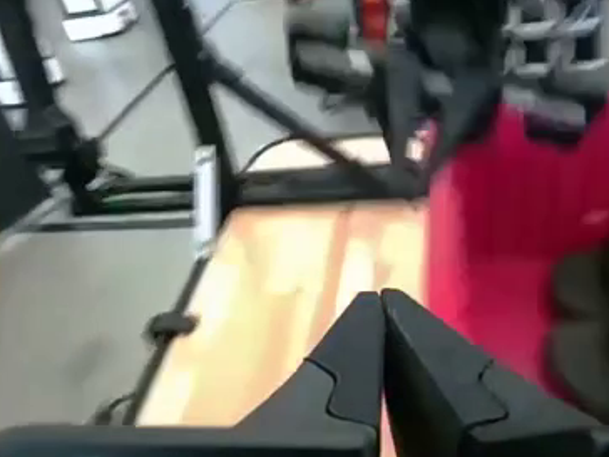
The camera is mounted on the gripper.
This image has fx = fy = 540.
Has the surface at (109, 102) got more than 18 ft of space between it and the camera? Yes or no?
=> No
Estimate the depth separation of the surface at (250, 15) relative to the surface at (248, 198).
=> Roughly 11.9 ft.
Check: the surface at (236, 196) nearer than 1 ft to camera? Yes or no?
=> No
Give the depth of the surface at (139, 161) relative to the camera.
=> I'd say 9.4 ft.
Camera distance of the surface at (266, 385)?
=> It's roughly 1.8 ft from the lens.
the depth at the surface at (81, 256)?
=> The surface at (81, 256) sits about 7.8 ft away.
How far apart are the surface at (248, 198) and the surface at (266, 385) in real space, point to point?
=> Somewhere around 1.1 ft.
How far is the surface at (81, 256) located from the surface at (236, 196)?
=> My estimate is 5.8 ft.
